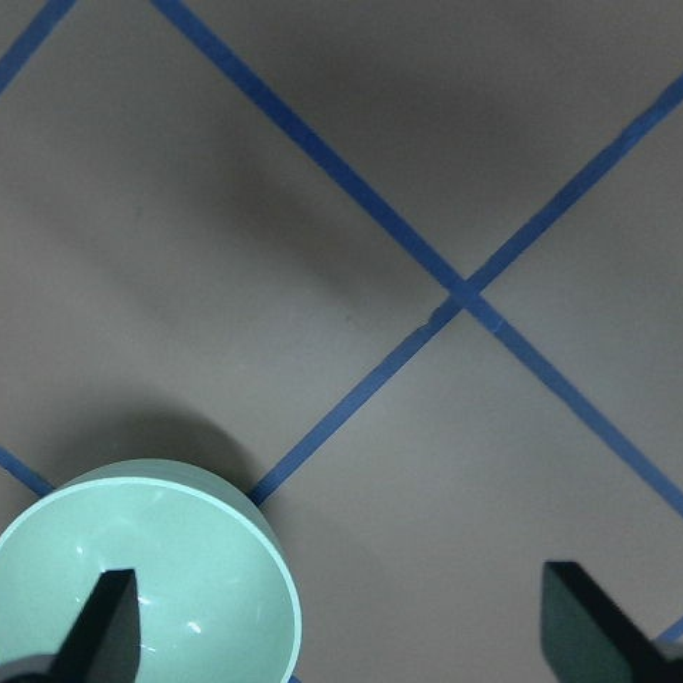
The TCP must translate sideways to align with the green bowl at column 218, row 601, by 5 centimeters left.
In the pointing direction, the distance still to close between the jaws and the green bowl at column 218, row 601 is 18 centimeters.
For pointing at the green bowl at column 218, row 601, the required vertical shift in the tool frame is down.
